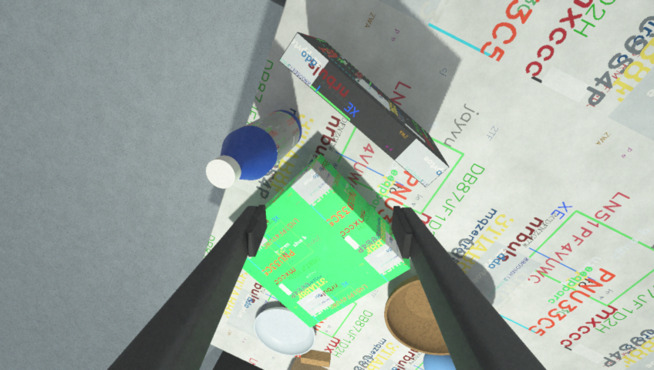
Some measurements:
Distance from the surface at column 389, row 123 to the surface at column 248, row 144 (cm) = 15 cm
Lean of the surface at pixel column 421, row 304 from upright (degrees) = 90°
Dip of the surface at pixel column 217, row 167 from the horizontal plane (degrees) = 0°
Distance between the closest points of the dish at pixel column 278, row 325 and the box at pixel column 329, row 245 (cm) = 4 cm
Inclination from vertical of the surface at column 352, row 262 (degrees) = 90°
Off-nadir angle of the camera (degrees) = 25°
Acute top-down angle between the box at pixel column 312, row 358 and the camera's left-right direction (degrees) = 0°
